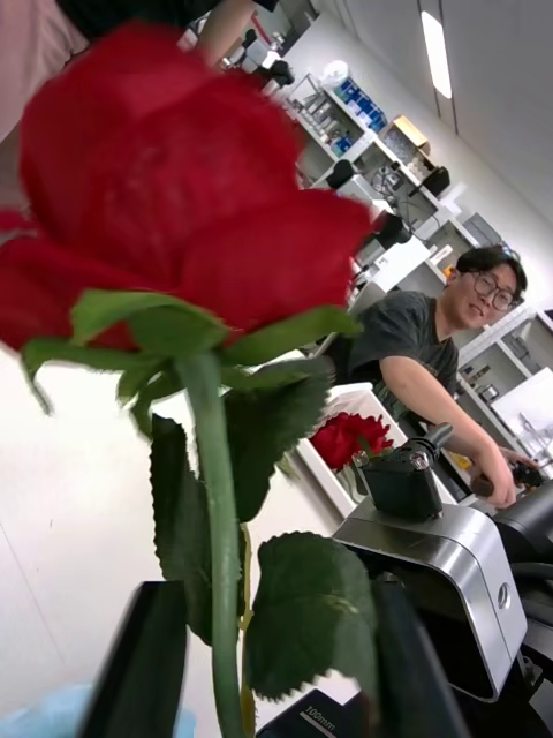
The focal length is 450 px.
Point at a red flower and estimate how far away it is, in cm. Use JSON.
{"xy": [339, 442], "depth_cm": 74.2}
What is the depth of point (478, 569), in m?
0.11
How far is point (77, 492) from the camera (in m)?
0.37
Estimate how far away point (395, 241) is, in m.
2.21
